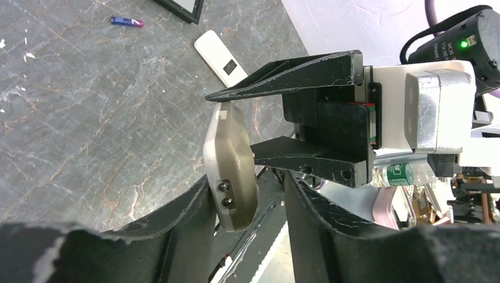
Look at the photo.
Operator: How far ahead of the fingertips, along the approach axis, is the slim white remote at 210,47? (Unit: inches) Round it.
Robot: In the pointing direction, the distance still to close between the jaws and the slim white remote at 210,47 is 14 in.
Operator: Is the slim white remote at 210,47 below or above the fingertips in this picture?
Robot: In the picture, the slim white remote at 210,47 is above the fingertips.
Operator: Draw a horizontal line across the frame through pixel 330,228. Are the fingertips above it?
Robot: Yes.
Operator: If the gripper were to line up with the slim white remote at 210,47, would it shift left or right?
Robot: With respect to the fingers, the slim white remote at 210,47 is located on the left.
